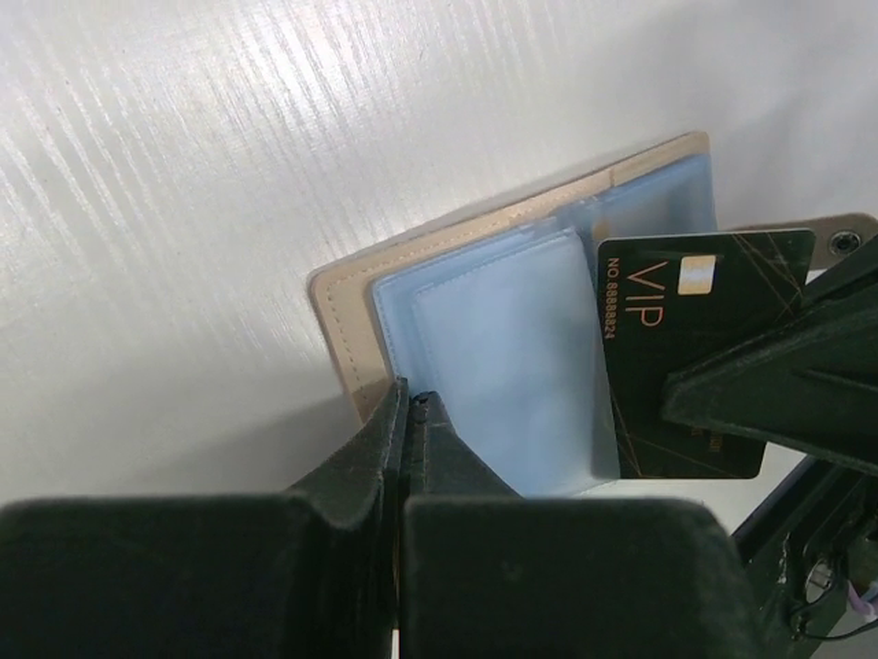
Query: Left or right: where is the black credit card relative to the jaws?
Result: Right
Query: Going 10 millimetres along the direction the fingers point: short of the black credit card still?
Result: Yep
